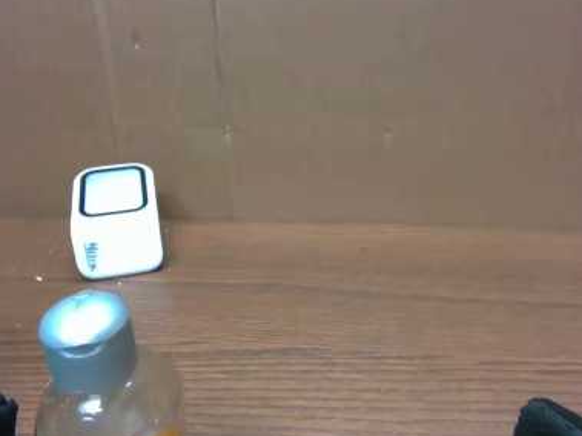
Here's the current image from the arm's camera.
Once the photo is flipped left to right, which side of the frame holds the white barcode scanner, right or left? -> right
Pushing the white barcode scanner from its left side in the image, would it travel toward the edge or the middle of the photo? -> the middle
